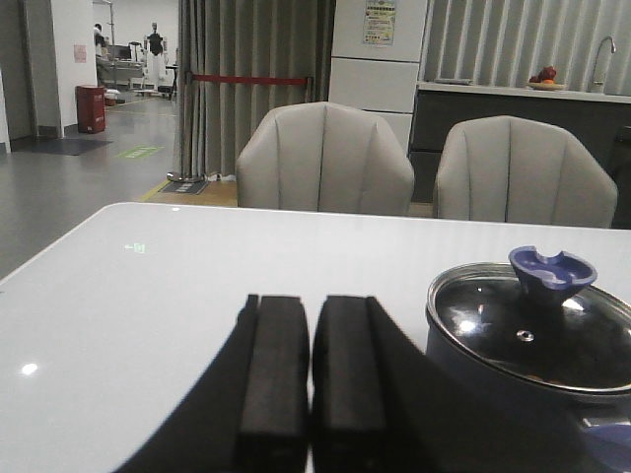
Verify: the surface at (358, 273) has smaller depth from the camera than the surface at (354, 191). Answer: Yes.
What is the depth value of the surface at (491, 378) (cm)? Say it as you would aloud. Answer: Thirty-three centimetres.
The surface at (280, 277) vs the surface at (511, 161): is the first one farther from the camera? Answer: No.
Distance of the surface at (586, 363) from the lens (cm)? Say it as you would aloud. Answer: Thirty-two centimetres.
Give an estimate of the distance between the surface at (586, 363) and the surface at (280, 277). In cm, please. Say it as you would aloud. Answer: Thirty-nine centimetres.
